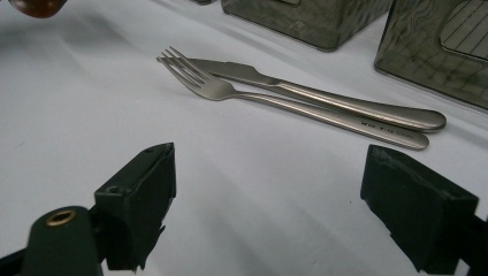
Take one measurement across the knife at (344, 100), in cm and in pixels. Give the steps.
Real span ≈ 18.5 cm
Endpoints: (197, 65), (444, 125)
Span in the image = √((444 − 197)² + (125 − 65)²) = 254 px
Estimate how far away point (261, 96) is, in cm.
18.3
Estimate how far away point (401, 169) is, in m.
0.07
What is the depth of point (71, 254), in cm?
4.7
